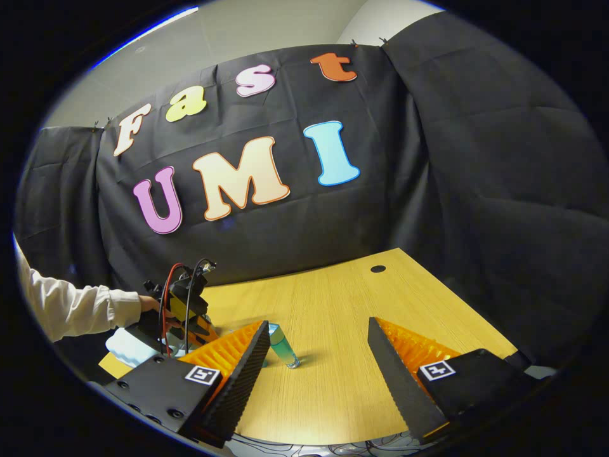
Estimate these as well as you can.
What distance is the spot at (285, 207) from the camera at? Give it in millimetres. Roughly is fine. 798 millimeters
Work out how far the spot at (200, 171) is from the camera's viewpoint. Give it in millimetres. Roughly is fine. 785 millimeters
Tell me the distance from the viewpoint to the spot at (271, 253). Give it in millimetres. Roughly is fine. 834 millimeters
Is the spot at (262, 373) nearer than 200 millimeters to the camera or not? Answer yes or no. no
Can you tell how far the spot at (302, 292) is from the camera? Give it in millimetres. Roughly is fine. 658 millimeters
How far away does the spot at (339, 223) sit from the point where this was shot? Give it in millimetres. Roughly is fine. 797 millimeters
